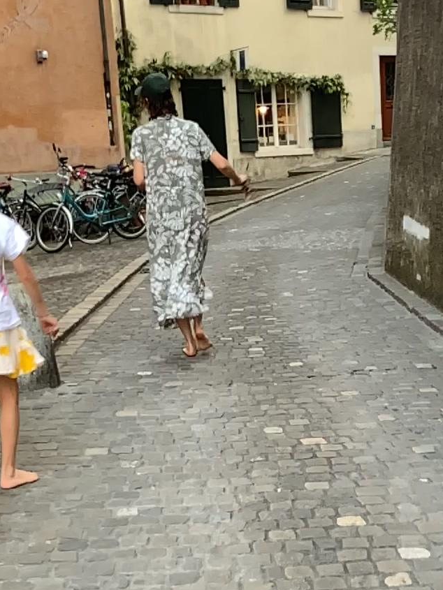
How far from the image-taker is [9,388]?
4.21m

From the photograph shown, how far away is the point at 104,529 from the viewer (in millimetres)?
3779

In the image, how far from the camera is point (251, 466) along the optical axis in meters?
4.38

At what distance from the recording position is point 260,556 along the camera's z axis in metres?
3.51
